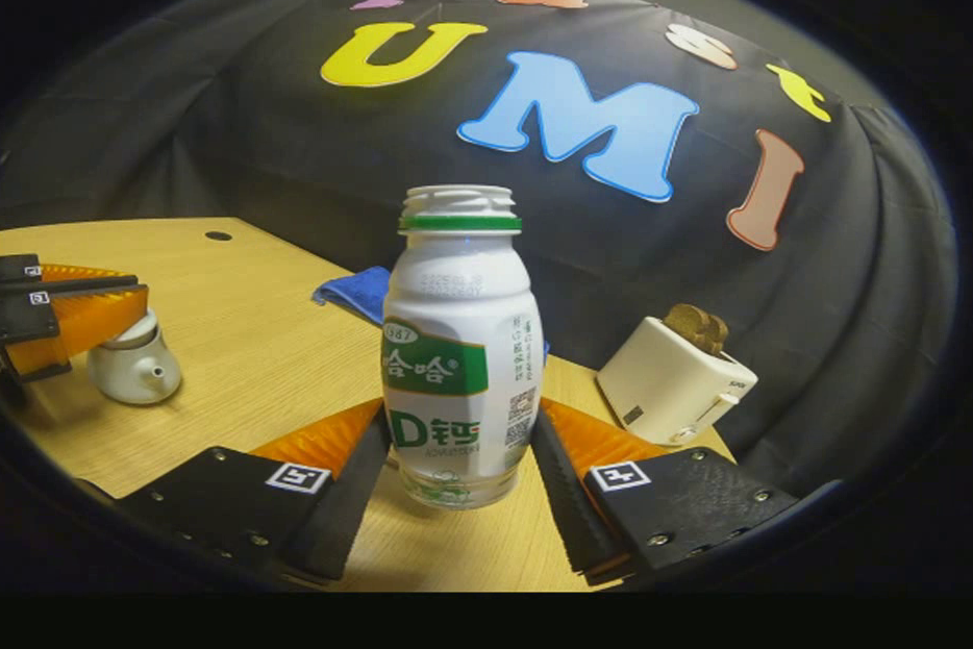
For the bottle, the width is 54 millimeters.
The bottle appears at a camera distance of 101 millimeters.
